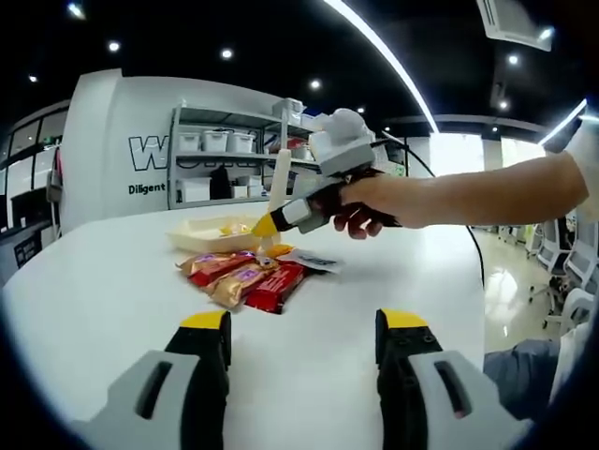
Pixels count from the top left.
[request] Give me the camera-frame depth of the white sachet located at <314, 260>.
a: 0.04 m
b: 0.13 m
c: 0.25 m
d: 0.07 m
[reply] c: 0.25 m
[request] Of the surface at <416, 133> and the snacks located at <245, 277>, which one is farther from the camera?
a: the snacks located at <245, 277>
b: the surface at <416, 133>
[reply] b: the surface at <416, 133>
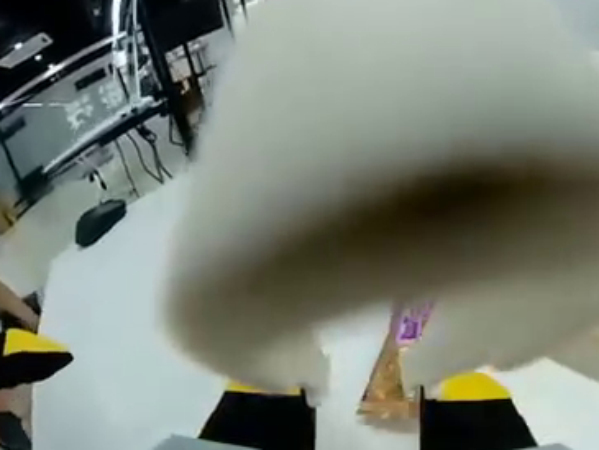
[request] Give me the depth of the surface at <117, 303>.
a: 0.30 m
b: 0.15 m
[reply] a: 0.30 m
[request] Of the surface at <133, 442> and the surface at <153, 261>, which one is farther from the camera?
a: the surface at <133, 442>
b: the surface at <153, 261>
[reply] b: the surface at <153, 261>
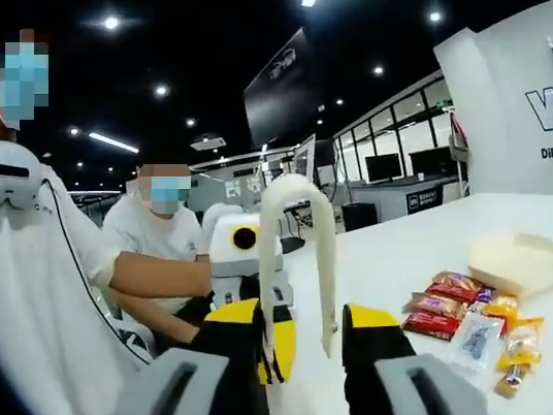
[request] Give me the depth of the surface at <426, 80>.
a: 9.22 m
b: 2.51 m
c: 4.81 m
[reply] b: 2.51 m
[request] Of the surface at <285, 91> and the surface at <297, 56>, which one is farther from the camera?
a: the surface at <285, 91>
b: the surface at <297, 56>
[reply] a: the surface at <285, 91>
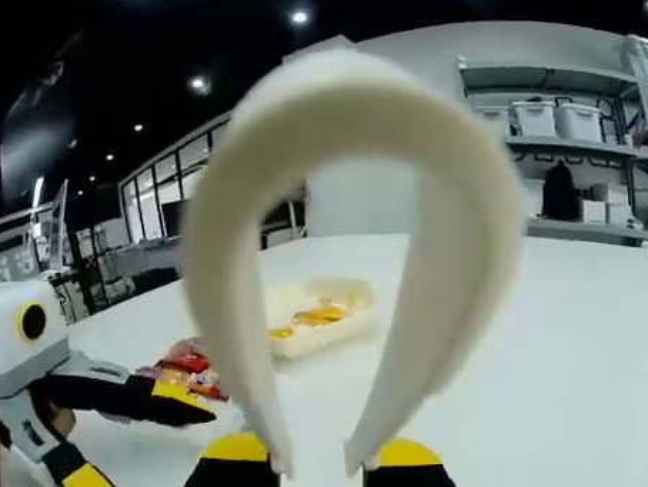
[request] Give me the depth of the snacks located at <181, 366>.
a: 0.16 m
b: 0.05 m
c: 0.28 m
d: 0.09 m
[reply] c: 0.28 m
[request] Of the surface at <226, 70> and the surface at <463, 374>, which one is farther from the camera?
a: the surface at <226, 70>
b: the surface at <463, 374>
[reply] a: the surface at <226, 70>
